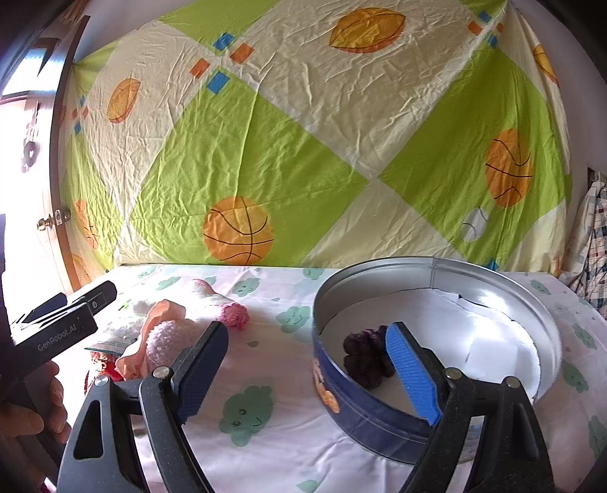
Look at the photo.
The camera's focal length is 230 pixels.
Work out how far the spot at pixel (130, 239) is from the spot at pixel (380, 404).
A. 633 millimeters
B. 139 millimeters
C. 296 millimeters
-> A. 633 millimeters
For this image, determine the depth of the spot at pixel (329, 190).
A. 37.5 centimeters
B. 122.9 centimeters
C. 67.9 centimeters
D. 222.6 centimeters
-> A. 37.5 centimeters
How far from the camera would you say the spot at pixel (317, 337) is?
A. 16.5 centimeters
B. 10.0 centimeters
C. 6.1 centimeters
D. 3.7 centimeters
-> A. 16.5 centimeters
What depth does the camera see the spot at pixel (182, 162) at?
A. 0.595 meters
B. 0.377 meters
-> B. 0.377 meters
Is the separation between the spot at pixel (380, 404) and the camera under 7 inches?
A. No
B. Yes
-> B. Yes
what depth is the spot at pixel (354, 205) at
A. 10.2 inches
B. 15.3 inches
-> B. 15.3 inches
